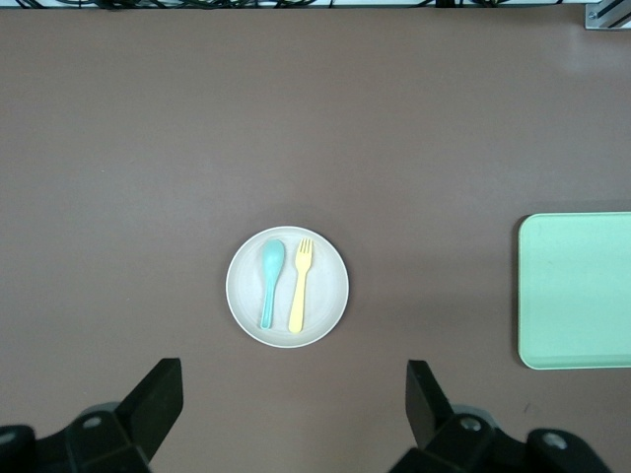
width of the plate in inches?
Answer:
8.0 inches
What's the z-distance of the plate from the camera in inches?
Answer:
25.2 inches
